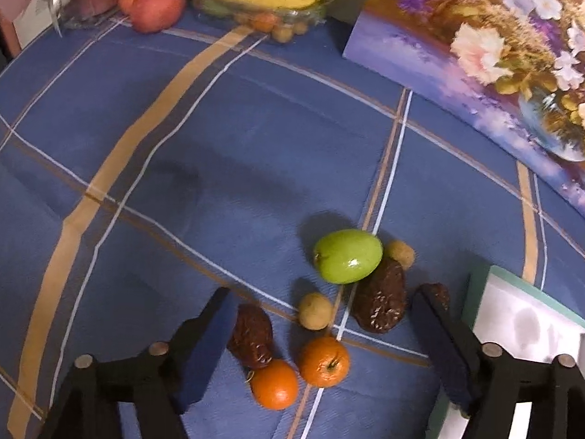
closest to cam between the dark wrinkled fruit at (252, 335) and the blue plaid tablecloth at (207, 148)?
the dark wrinkled fruit

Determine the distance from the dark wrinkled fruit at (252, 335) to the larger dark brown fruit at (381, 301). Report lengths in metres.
0.091 metres

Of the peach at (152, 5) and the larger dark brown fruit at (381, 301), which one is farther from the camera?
the peach

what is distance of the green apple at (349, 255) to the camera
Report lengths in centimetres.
19.3 centimetres

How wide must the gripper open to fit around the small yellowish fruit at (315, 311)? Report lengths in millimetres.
26 millimetres

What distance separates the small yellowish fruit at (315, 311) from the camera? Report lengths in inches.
7.2 inches

